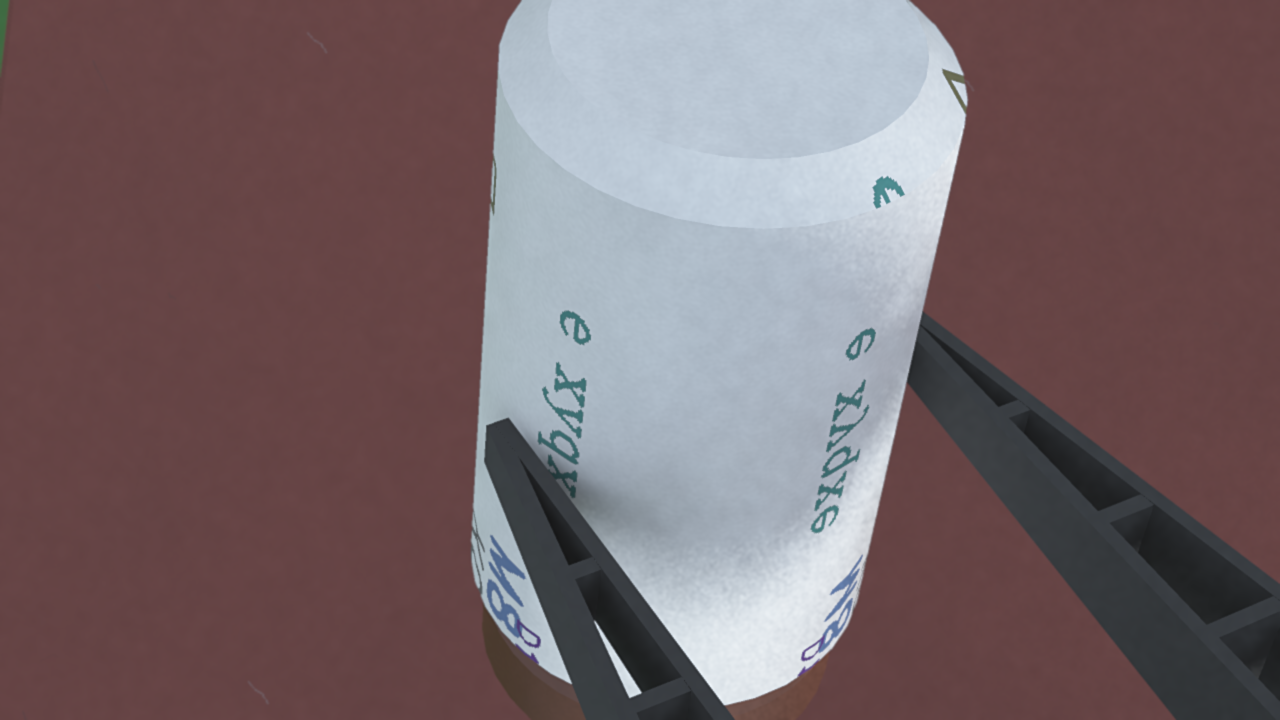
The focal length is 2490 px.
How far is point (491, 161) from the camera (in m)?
0.67
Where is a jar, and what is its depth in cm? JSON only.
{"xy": [709, 314], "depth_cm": 31.4}
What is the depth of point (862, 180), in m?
0.31
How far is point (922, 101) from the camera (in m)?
0.32
